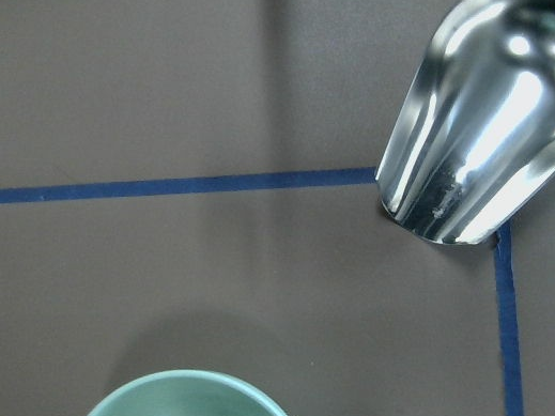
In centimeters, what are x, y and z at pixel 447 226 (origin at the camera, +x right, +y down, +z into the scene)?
(9.6, 1.0, 27.7)

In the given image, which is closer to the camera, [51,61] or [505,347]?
[505,347]

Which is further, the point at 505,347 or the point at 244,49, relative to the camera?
the point at 244,49

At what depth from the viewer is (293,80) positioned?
0.31 meters

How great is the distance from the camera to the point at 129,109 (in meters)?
0.33

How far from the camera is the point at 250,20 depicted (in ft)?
1.06

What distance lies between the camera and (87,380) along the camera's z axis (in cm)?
31.4

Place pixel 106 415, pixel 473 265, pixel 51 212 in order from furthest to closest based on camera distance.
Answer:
pixel 51 212 > pixel 473 265 > pixel 106 415

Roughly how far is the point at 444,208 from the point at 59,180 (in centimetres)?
24.6

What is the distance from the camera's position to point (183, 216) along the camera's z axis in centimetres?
31.6

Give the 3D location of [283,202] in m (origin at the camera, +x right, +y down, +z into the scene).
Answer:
(0.004, -0.003, 0.306)

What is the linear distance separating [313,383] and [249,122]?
0.542 feet

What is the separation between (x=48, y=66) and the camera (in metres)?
0.34

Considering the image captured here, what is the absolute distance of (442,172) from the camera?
0.28 metres

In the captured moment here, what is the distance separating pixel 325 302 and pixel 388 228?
0.191ft

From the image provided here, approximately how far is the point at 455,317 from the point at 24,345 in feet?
0.89

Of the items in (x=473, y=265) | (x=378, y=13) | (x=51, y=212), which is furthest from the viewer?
(x=51, y=212)

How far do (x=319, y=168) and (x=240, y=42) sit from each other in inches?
3.84

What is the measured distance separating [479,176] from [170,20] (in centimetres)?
21.9

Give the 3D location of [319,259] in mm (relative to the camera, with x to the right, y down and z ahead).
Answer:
(25, 31, 299)

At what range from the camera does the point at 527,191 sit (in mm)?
258

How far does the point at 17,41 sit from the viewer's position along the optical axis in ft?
1.15
